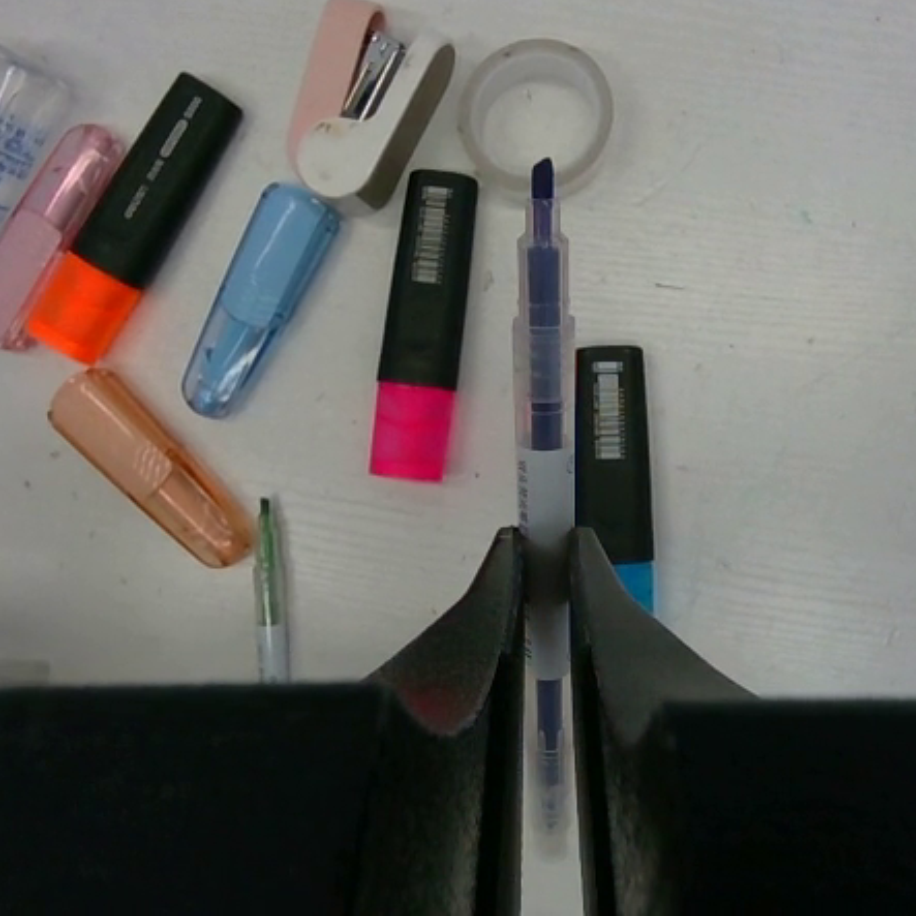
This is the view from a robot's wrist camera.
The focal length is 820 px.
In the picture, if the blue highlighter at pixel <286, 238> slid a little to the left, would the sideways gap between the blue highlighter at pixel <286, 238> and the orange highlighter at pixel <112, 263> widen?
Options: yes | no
no
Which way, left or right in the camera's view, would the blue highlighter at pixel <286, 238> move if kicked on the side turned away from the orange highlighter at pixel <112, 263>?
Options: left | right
left
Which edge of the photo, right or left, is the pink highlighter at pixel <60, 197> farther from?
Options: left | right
right
